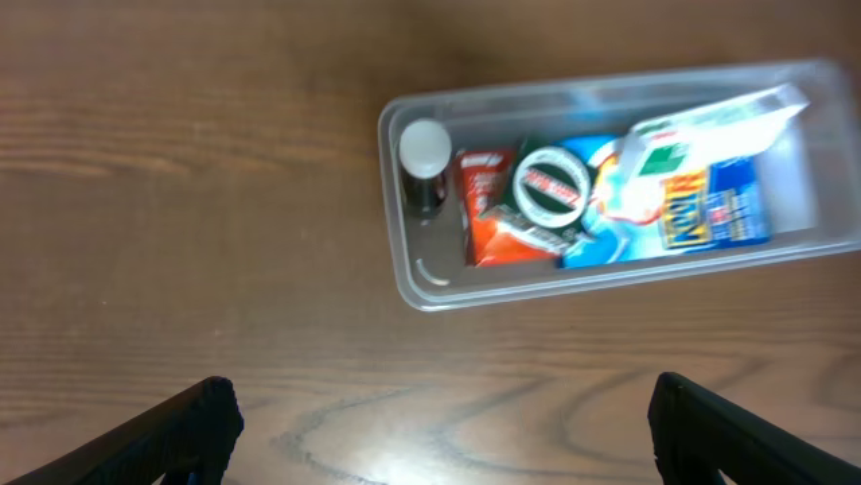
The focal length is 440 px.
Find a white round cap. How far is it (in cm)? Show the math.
Position in the image: (425, 140)
Edge pixels: (425, 119), (425, 178)
Span in the image = 178 - 119 = 59 px
Actual span ~ 3.3 cm
Distance = focal length * actual span / span in the image = 440 * 3.3 / 59 = 24.6 cm
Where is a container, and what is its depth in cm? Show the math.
Position in the image: (809, 170)
Edge pixels: (611, 77), (634, 283)
Span in the image = sqrt((634 - 611)**2 + (283 - 77)**2) = 207 px
Actual span ~ 15.5 cm
Distance = focal length * actual span / span in the image = 440 * 15.5 / 207 = 32.9 cm
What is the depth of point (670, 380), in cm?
9.2
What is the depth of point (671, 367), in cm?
36.3
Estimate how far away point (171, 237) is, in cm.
34.1
